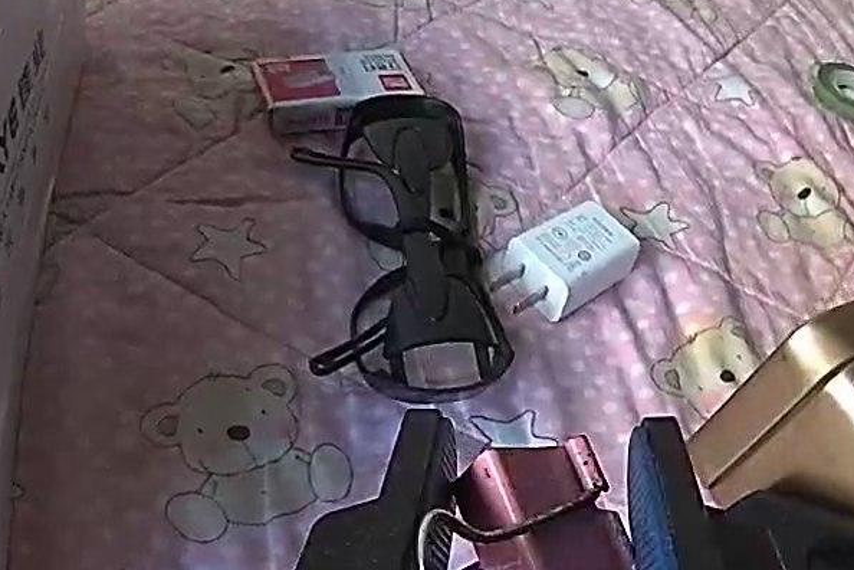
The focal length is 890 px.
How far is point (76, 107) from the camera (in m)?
0.35
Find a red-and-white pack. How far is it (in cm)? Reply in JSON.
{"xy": [340, 81], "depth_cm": 37.2}
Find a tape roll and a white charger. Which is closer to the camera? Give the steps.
Tape roll: at (853, 95), depth ≈ 50.0 cm
White charger: at (570, 261), depth ≈ 32.1 cm
Comparison: 32.1 < 50.0
Answer: white charger
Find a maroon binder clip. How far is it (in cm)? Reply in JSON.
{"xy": [555, 567], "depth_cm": 10.7}
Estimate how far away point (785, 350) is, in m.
0.14
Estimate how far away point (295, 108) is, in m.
0.35
